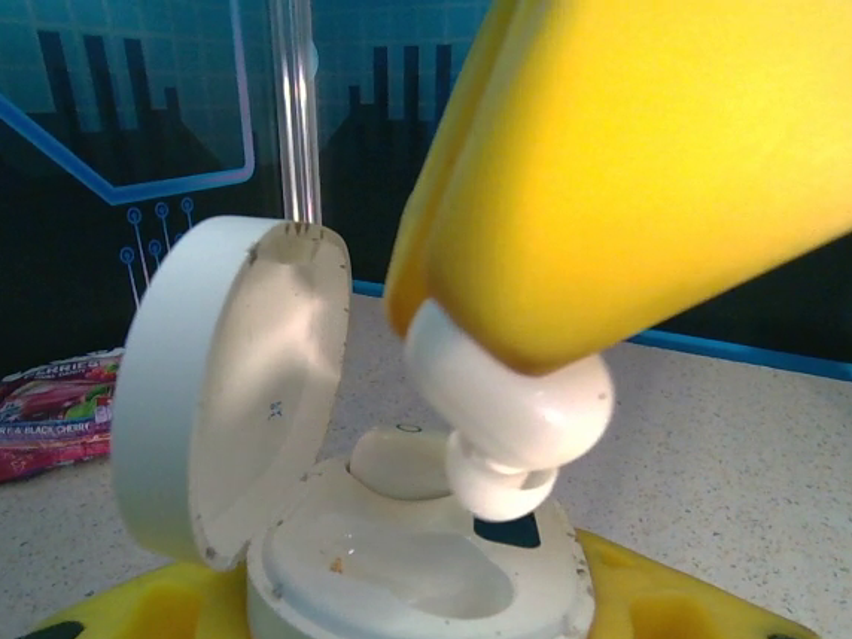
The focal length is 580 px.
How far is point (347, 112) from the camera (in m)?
0.766
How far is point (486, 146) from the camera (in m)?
0.044
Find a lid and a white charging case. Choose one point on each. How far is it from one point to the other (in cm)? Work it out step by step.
Lid: at (230, 371), depth ≈ 5.8 cm
White charging case: at (386, 609), depth ≈ 5.3 cm
Difference across the image ≈ 2.7 cm
Depth difference = 5.8 - 5.3 = 0.5 cm
Straight-line distance = sqrt(difference across the image^2 + depth difference^2) = sqrt(2.7^2 + 0.5^2) = 2.7 cm
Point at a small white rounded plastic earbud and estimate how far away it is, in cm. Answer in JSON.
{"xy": [522, 425], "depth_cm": 5.4}
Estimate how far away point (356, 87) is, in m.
0.747
